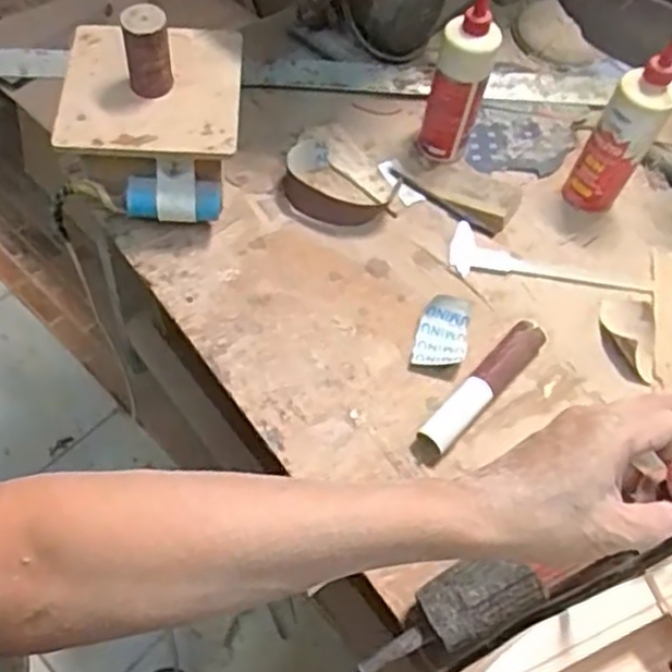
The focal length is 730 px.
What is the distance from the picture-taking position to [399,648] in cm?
66.4

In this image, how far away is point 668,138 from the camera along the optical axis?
0.99 meters

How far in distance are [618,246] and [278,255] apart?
0.42m

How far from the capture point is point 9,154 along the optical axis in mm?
1660

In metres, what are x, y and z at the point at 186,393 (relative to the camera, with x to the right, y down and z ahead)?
(-0.273, 0.105, 1.318)

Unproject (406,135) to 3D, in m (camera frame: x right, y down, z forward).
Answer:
(0.097, -0.280, 1.017)

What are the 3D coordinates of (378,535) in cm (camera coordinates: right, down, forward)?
(2.1, 10.2, 38.2)

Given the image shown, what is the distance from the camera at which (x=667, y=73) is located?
0.80m

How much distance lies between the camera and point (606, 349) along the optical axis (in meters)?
0.86

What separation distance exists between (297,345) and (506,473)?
445 millimetres

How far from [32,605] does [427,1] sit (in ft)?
3.01

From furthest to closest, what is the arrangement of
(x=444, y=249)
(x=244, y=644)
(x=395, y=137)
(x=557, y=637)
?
(x=244, y=644) > (x=395, y=137) > (x=444, y=249) > (x=557, y=637)

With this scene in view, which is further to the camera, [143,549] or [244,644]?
[244,644]

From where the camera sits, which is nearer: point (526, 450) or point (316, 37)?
point (526, 450)

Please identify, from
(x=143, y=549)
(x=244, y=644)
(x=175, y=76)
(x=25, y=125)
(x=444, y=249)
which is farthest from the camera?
(x=25, y=125)

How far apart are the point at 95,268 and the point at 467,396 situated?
111.2 cm

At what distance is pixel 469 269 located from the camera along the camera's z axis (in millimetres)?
906

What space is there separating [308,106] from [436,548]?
77.3 centimetres

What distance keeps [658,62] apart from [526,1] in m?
0.43

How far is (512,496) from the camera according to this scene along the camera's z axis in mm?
395

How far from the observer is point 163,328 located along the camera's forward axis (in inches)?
53.09

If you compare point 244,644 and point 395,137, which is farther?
point 244,644

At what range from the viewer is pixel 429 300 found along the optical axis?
87.6 centimetres
